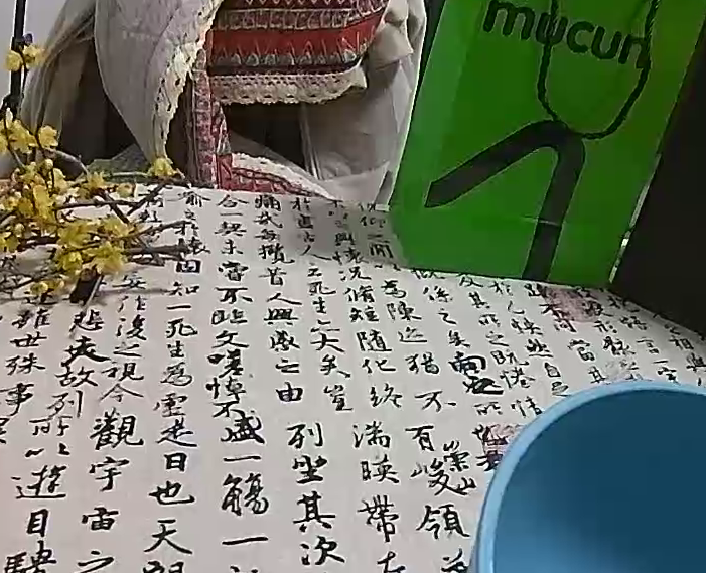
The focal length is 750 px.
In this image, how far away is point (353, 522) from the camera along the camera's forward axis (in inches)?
13.76

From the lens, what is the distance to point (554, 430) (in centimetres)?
18.2

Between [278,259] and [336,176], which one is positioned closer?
[278,259]

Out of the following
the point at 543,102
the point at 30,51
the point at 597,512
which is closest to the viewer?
the point at 597,512

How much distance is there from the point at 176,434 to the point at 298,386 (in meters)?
0.082

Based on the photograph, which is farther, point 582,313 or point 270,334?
point 582,313

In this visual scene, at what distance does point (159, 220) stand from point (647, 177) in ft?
1.264

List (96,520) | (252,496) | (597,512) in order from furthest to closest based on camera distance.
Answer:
(252,496) > (96,520) > (597,512)

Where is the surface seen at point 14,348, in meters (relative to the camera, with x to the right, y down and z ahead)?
(-0.205, 0.029, 0.422)

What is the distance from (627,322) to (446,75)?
0.790ft

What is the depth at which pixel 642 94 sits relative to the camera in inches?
20.67

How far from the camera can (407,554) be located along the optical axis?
337mm

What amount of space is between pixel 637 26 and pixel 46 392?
1.495 feet

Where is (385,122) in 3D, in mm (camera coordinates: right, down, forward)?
(45, -265, 1200)

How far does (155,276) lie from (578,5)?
0.345m

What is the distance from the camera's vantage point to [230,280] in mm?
526

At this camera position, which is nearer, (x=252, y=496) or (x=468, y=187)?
(x=252, y=496)

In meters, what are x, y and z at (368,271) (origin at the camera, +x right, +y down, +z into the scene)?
(0.011, -0.011, 0.568)

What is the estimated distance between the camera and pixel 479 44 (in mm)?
499

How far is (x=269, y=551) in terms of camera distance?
0.327 m

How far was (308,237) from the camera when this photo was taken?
601 millimetres

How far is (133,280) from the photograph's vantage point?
0.505 metres

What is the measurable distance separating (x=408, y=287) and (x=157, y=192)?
0.241 metres
